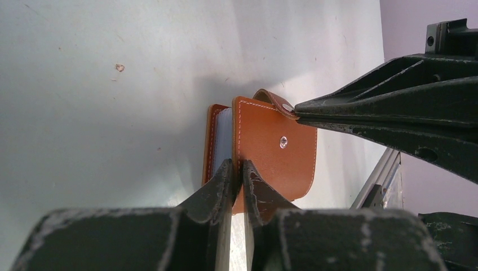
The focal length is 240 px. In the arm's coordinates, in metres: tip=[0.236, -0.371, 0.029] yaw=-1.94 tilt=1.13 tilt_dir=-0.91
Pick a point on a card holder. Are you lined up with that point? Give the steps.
Card holder: at (274, 142)
Going straight down, the gripper lands at: (213, 162)
Offset right in the image ≈ 0.031 m
Offset up in the image ≈ 0.013 m
Image right, in the arm's axes = (cos(yaw), sin(yaw)) = (cos(-1.94), sin(-1.94)) = (-0.361, -0.933)
Image up, in the arm's axes = (-sin(yaw), cos(yaw)) = (0.933, -0.361)
Move = offset right * image right + offset up * image up = 0.031 * (-0.361, -0.933) + 0.013 * (0.933, -0.361) = (0.001, -0.034) m
New position = tip + move = (0.236, -0.371) + (0.001, -0.034) = (0.237, -0.405) m
Distance to move = sqrt(0.001^2 + (-0.034)^2) = 0.034 m
Lined up (within 0.02 m)? 0.034 >= 0.02, so no
